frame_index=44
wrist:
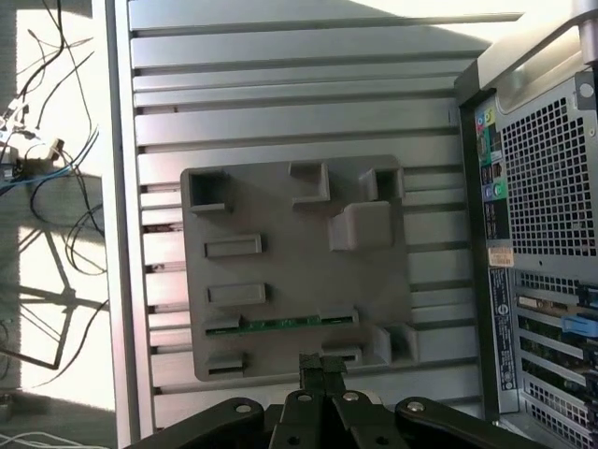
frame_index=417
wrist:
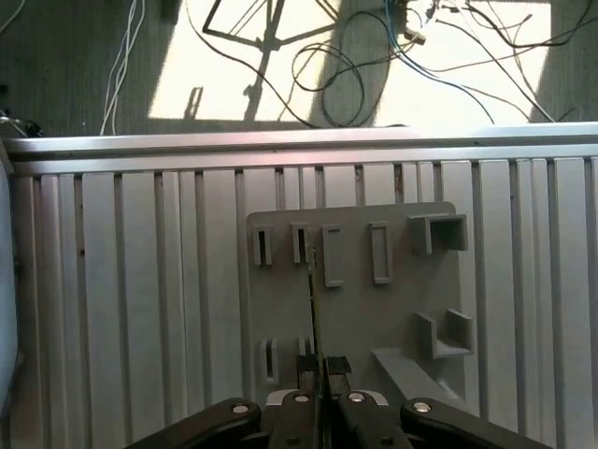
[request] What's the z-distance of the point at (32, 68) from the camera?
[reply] 119.1 cm.
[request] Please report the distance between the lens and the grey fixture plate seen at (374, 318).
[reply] 36.3 cm.
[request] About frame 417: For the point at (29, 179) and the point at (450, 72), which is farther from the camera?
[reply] The point at (450, 72).
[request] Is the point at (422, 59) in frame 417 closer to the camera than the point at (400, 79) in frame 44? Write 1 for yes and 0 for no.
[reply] 0
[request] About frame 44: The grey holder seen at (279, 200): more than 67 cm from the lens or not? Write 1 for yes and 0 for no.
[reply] 0
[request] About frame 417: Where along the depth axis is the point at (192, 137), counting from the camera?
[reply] 36.5 cm.
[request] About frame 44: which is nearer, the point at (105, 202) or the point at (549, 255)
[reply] The point at (549, 255).
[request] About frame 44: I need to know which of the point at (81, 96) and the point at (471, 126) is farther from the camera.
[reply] The point at (81, 96).
